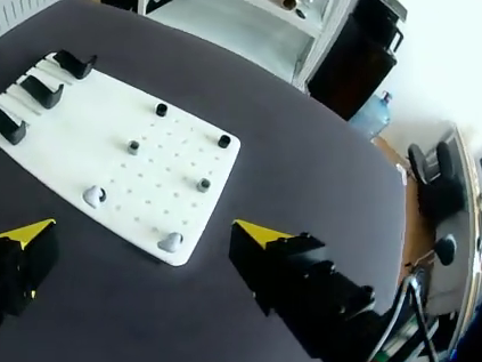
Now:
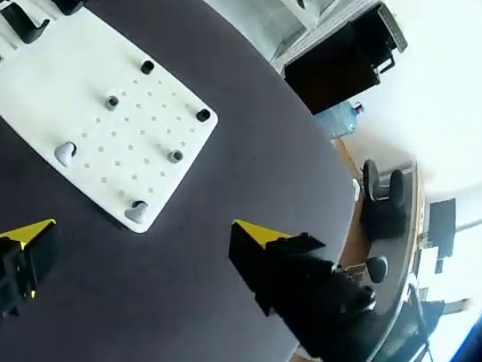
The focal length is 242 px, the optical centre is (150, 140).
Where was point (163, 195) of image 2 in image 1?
[198, 225]
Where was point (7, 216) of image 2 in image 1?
hidden
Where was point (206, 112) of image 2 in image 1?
[226, 138]
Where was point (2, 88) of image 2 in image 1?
[31, 149]
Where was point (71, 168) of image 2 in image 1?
[103, 212]
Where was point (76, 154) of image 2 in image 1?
[106, 199]
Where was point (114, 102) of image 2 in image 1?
[135, 146]
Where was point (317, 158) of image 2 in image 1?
[352, 155]
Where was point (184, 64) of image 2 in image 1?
[196, 100]
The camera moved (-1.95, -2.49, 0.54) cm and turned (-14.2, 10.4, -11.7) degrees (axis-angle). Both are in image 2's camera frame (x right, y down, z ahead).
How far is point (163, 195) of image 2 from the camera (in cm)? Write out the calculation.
Match in image 1: (198, 225)
Lens distortion: too large to triangulate
Estimated depth ~ 22.6 cm
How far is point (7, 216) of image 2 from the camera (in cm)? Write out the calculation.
Match in image 1: hidden, so can't triangulate
Estimated depth ~ 17.8 cm
